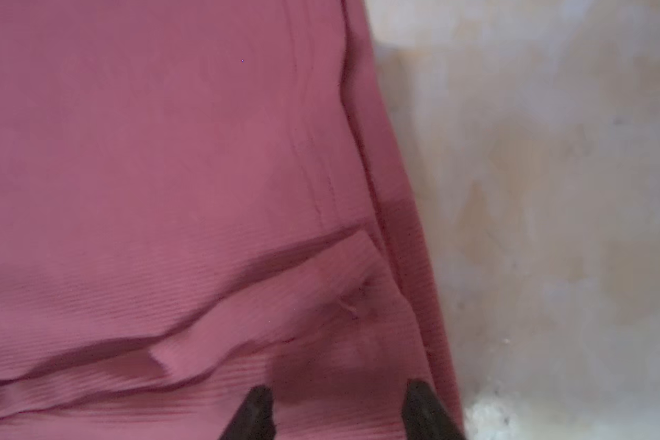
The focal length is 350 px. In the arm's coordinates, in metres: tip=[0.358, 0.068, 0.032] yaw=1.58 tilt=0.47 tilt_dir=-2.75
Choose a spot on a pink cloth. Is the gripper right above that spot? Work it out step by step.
Pink cloth: pixel (127, 234)
Spot straight below the gripper: (340, 390)
Gap right in the image ≈ -0.072 m
Gap up in the image ≈ 0.044 m
Image right, in the arm's axes = (cos(yaw), sin(yaw)) = (cos(1.58), sin(1.58)) = (-0.009, 1.000)
Image up, in the arm's axes = (-sin(yaw), cos(yaw)) = (-1.000, -0.009)
Move = gap right × image right + gap up × image up = -0.072 × (-0.009, 1.000) + 0.044 × (-1.000, -0.009) = (-0.043, -0.072) m
Goal = tip + move = (0.358, 0.068) + (-0.043, -0.072) = (0.315, -0.004) m
Distance to move = √((-0.043)² + (-0.072)²) = 0.084 m
Lined up (within 0.02 m)? 0.084 ≥ 0.02, so no
